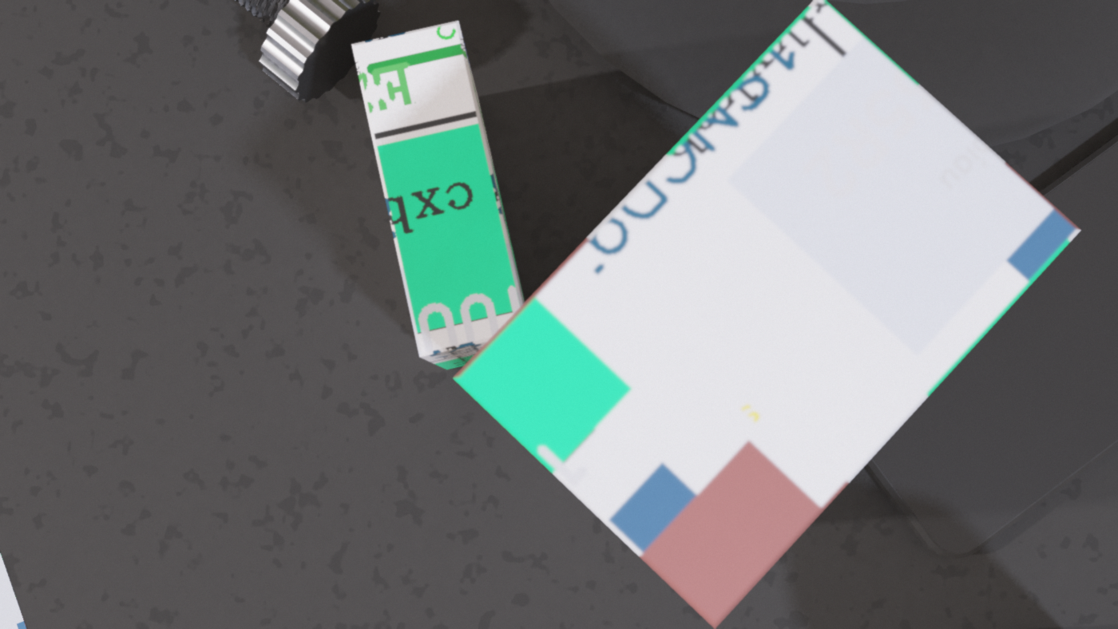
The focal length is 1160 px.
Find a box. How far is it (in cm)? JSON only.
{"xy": [439, 190], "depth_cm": 29.6}
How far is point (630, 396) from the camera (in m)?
0.20
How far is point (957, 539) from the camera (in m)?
0.35
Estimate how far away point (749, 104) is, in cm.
20.5
